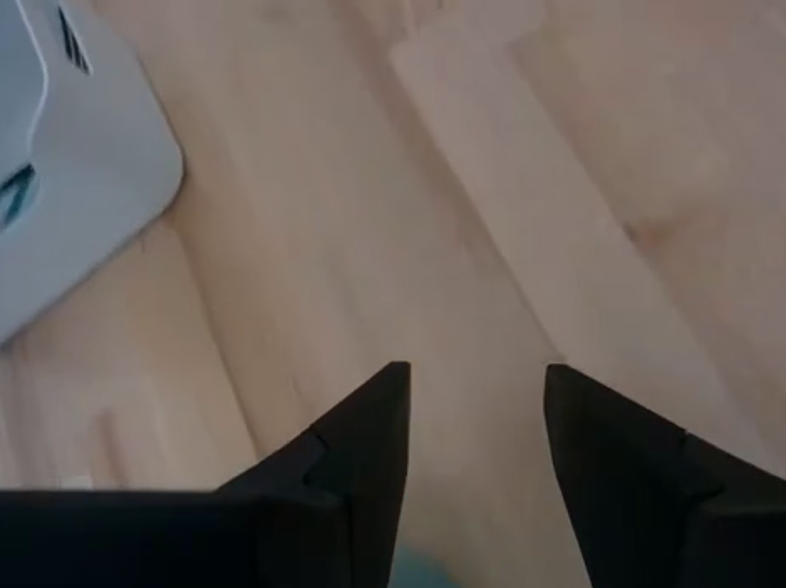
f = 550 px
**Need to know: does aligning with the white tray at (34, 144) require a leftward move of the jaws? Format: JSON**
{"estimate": true}

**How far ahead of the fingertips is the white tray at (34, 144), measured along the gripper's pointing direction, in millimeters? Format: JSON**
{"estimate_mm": 123}

